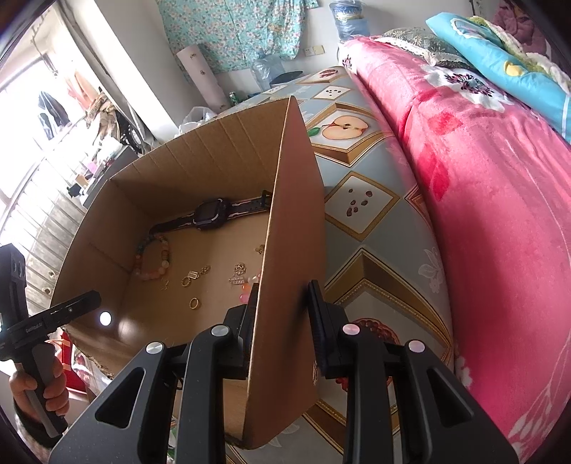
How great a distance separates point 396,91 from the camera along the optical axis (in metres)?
0.276

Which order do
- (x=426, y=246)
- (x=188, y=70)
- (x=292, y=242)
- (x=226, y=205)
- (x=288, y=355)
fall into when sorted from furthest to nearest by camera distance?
(x=188, y=70)
(x=226, y=205)
(x=426, y=246)
(x=292, y=242)
(x=288, y=355)

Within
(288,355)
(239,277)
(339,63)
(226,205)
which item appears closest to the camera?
(288,355)

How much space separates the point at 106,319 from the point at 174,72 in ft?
6.812

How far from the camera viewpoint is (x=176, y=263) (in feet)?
0.814

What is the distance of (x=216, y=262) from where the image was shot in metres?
0.227

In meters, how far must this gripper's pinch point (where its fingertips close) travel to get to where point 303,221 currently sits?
0.047

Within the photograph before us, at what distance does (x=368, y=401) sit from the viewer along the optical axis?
1.74 inches

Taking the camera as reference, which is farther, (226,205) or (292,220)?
(226,205)

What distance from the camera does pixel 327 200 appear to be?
0.227 meters

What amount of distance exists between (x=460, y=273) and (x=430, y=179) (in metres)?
0.114

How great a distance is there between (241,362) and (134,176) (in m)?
0.286

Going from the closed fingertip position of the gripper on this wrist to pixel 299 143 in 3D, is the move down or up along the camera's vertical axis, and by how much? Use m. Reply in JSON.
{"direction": "up", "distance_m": 0.104}

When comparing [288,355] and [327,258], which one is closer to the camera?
[288,355]

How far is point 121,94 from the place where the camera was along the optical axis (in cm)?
114.6

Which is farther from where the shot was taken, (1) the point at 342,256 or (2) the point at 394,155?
(2) the point at 394,155

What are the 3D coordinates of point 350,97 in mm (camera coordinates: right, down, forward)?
(120, -249, 327)

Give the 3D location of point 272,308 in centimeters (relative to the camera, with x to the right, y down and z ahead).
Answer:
(-0.4, 2.8, 8.3)

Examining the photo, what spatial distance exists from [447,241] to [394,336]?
0.112 m

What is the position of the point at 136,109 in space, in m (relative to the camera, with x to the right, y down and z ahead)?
(-1.227, -1.060, 1.294)

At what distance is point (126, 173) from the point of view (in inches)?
9.38

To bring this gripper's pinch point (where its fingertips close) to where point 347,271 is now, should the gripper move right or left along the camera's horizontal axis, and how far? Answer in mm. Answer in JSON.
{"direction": "right", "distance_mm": 53}

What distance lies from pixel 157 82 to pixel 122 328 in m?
1.853

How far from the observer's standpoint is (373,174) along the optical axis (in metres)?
0.222

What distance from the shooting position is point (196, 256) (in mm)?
242

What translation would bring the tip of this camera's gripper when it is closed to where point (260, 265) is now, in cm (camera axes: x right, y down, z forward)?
(-2.3, -0.9, 7.8)

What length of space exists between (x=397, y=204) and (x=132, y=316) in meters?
0.343
